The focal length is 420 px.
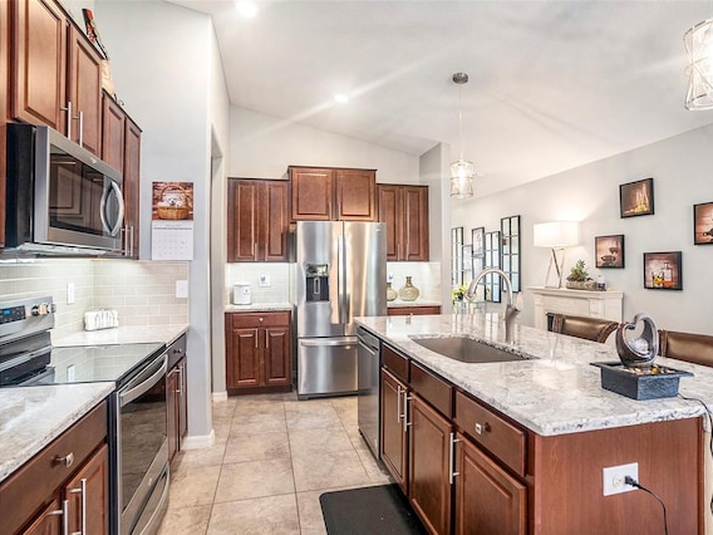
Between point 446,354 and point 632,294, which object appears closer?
point 446,354

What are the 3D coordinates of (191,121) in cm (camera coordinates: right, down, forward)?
(-123, -109, 313)

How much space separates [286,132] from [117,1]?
2.30m

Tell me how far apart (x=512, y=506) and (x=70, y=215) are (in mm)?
1868

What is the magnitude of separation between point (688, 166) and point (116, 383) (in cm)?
495

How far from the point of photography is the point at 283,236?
4.78 metres

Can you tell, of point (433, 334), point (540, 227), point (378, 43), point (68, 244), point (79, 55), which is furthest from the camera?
point (540, 227)

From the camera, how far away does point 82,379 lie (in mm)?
1639

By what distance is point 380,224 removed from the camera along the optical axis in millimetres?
4490

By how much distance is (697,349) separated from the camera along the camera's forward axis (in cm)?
194

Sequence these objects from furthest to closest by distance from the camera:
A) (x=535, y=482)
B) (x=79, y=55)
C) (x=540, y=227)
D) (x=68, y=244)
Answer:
(x=540, y=227) > (x=79, y=55) > (x=68, y=244) > (x=535, y=482)

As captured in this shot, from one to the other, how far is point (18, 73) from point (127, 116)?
128 cm

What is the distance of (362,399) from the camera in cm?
317

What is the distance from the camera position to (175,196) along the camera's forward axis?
309 cm

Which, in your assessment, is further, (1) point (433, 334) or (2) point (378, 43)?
(2) point (378, 43)

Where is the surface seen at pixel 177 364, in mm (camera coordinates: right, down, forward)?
(-1187, 648, 2798)

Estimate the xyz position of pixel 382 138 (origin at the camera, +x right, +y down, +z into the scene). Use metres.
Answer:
(0.32, -1.60, 5.16)

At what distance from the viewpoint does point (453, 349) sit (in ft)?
8.32

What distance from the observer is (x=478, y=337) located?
7.66 feet

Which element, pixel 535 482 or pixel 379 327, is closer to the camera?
pixel 535 482

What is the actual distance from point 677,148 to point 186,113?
454 centimetres

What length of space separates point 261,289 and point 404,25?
3.19 m

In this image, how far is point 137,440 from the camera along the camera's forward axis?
187 centimetres
